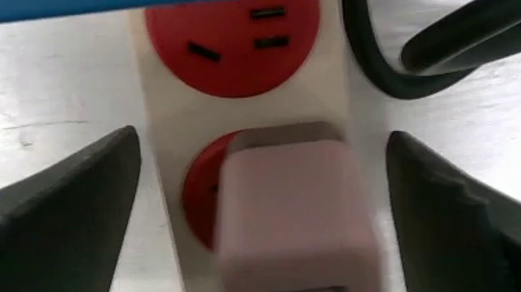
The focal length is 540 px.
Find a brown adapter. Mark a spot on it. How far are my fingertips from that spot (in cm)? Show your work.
Where the fingertips would meet: pixel (261, 144), depth ≈ 14.9 cm
Brown adapter: pixel (298, 244), depth ≈ 8.0 cm
Ahead = object depth − fingertip depth = 8.0 − 14.9 = -6.9 cm
Right of the fingertips ≈ 0.8 cm
Down from the fingertips ≈ 0.7 cm
Distance = √(ahead² + right² + down²) = √((-6.9)² + 0.8² + 0.7²) = 7.0 cm
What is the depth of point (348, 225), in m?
0.082
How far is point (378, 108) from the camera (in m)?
0.154
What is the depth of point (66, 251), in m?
0.093
